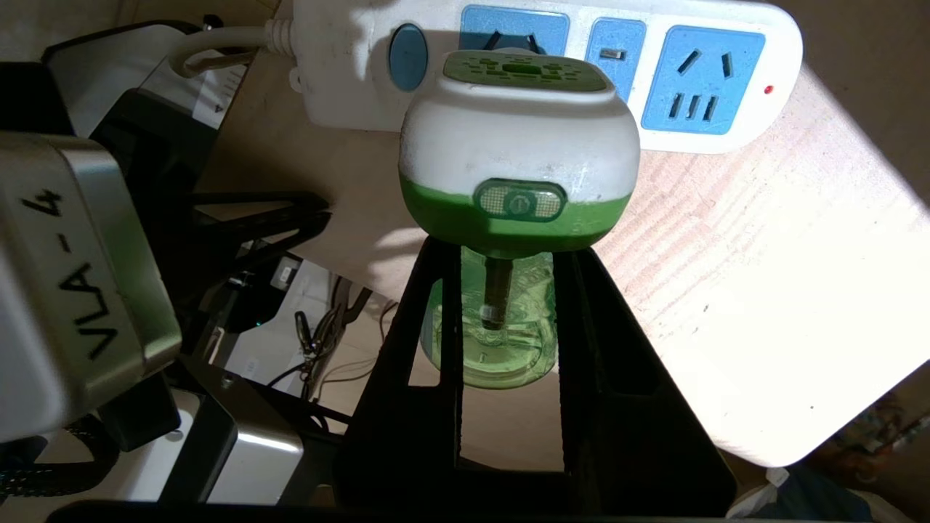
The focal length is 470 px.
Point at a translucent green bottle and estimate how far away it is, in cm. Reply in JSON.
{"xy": [511, 349], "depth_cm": 12.8}
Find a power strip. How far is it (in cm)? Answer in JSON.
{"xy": [699, 57], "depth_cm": 18.0}
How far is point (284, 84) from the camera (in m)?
0.186
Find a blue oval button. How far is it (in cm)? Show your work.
Pixel: (408, 55)
Edges: (389, 57), (427, 57)
Apparent span = 427 - 389 = 38 px
Physical span: about 1.5 cm
Distance from the camera = focal length * physical span / apparent span = 470 * 1.5 / 38 = 18.6 cm
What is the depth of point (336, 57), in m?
0.178
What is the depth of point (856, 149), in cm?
24.7
